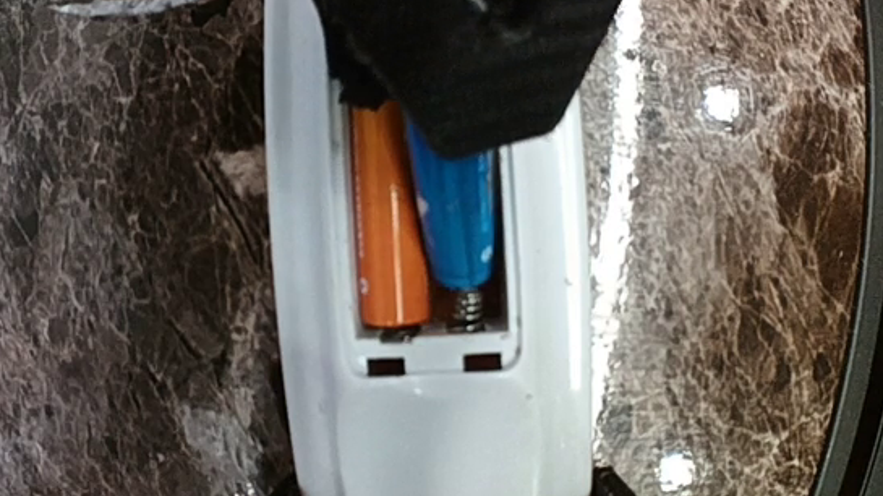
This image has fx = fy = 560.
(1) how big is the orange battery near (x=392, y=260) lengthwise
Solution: 31 mm
